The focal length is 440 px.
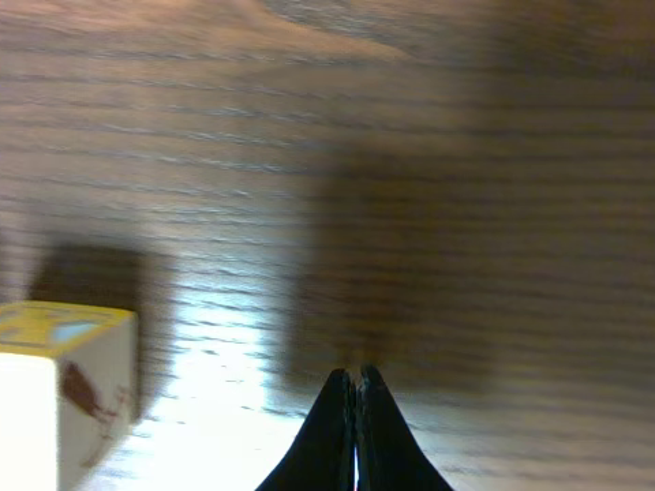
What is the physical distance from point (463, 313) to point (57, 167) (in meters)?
0.10

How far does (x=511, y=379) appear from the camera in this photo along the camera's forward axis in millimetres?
99

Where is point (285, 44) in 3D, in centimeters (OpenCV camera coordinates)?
(-0.9, -4.3, 9.5)

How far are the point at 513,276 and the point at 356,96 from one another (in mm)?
53

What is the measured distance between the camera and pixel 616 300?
9.5cm

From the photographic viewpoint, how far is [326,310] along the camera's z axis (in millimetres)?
102

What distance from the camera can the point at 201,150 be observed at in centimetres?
10.0

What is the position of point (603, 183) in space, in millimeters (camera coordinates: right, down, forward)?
(60, -13, 92)

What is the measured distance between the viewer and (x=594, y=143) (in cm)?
9.2

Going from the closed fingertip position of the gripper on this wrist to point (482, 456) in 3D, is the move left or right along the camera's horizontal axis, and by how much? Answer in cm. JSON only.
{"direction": "right", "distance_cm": 3.2}

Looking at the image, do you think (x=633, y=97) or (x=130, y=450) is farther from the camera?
(x=130, y=450)

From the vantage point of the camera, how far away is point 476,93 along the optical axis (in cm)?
9.3

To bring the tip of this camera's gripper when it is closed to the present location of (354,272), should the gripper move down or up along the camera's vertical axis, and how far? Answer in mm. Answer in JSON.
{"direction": "up", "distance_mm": 28}

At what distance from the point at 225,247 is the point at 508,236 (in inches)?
2.49

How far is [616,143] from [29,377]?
122 millimetres

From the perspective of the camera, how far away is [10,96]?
10.3cm

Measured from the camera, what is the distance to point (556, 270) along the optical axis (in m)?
0.10

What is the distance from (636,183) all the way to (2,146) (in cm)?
14.2

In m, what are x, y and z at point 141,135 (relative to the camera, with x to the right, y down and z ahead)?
(-0.042, -0.025, 0.101)

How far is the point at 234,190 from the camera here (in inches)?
3.96

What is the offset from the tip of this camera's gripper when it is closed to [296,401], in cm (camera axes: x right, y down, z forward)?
(-1.1, 0.2, 1.0)

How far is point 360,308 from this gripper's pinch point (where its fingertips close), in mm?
21

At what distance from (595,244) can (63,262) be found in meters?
0.12
